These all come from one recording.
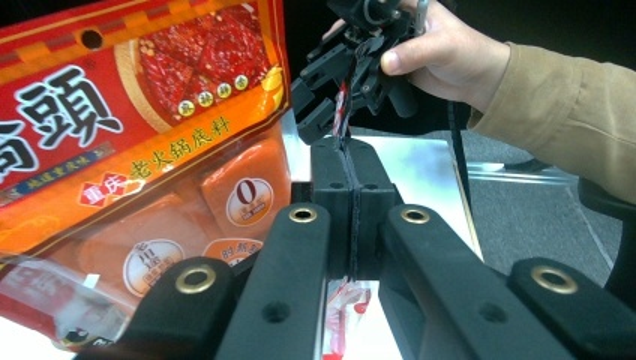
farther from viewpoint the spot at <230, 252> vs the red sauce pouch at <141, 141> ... The spot at <230, 252>.
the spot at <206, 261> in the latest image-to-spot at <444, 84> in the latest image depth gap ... 25 centimeters.
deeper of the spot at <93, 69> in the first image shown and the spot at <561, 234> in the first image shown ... The spot at <561, 234> in the first image shown.
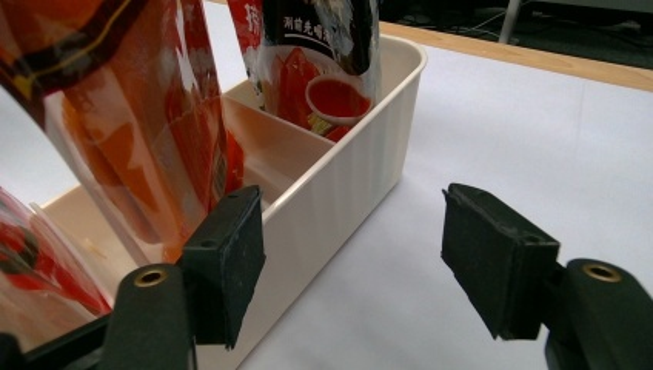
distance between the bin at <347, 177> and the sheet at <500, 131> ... 17 centimeters.
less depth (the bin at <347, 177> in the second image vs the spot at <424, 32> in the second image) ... The bin at <347, 177> in the second image.
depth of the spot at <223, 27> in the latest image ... 47 centimeters.
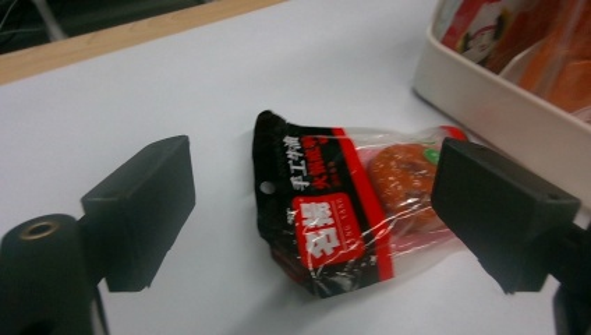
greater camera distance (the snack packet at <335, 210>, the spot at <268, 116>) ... The spot at <268, 116>.
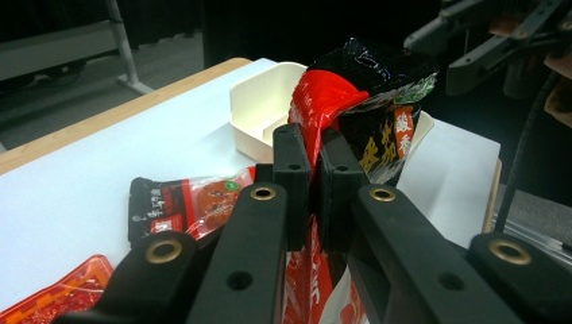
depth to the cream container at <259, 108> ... 44 centimeters.
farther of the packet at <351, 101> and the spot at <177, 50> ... The spot at <177, 50>.
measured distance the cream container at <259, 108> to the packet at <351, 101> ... 34 centimeters.
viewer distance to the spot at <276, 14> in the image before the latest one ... 32 centimeters.
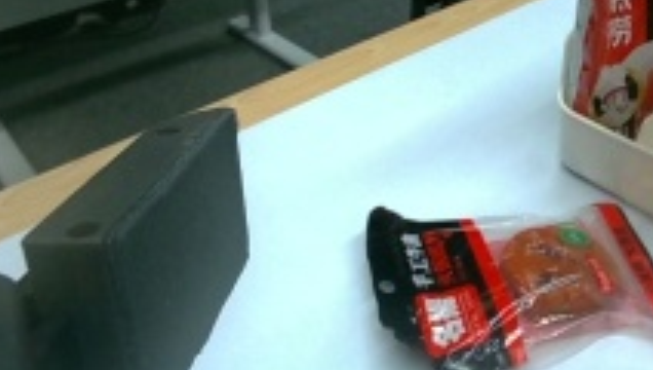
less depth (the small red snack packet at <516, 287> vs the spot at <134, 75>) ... The small red snack packet at <516, 287>.
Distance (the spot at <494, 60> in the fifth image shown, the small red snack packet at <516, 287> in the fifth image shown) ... 28 centimeters.
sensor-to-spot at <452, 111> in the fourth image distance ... 89 centimeters.
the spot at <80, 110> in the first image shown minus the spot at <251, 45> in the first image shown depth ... -4 centimeters.
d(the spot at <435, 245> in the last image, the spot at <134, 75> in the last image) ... 174 centimeters.
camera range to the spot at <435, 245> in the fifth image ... 37 centimeters.
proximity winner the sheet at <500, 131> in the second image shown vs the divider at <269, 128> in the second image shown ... The divider.
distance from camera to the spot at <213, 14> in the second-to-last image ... 139 centimeters.
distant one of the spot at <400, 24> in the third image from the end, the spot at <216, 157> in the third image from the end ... The spot at <400, 24> in the third image from the end.
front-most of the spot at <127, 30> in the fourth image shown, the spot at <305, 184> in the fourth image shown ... The spot at <305, 184> in the fourth image shown.
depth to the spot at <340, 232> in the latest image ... 40 centimeters.
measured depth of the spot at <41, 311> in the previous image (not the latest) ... 24 centimeters.
